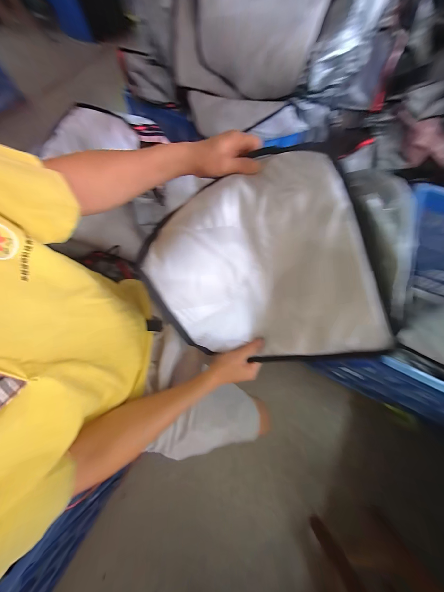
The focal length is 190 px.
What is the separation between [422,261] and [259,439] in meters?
1.042

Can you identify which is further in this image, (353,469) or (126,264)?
(353,469)

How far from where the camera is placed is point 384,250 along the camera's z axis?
26.9 cm

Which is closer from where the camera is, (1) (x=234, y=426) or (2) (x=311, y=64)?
(1) (x=234, y=426)

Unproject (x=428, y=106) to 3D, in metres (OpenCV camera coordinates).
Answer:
(0.975, -0.895, 0.918)

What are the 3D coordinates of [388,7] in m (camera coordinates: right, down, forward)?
(0.614, -1.060, 0.713)

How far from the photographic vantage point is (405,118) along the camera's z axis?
0.957 meters

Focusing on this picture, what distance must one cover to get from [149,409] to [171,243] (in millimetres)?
309

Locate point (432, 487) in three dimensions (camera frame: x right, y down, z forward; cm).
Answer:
(78.5, 71.5, 72.2)

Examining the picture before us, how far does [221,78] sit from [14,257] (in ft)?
2.818

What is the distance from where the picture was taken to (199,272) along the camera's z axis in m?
0.307

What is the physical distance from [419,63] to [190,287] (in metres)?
1.576

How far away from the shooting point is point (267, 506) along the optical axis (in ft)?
2.595

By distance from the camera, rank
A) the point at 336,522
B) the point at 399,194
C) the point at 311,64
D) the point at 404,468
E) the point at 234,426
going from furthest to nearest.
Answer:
the point at 404,468 → the point at 336,522 → the point at 311,64 → the point at 234,426 → the point at 399,194

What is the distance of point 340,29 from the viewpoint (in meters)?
0.516

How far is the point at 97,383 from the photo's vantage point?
28.9cm

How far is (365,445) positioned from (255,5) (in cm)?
157.9

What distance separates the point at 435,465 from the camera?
2.535ft

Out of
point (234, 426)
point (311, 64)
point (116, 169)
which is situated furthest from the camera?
point (311, 64)

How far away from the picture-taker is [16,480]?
18.6cm

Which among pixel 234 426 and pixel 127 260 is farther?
pixel 127 260

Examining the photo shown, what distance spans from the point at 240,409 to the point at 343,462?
677mm

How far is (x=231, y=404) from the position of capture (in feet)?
1.719
